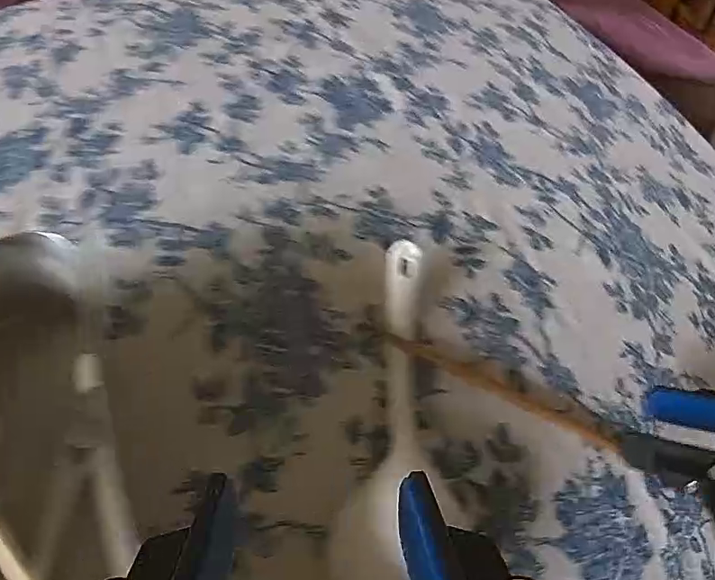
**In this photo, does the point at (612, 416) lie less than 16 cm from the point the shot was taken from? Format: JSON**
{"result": false}

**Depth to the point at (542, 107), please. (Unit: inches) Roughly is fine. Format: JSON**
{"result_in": 16}

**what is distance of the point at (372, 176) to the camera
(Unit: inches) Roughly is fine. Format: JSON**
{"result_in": 13}

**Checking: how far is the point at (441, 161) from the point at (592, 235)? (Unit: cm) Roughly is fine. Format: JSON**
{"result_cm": 11}

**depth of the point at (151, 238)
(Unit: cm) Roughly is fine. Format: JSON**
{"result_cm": 27}

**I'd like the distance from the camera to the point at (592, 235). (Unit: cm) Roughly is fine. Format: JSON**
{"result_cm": 33}

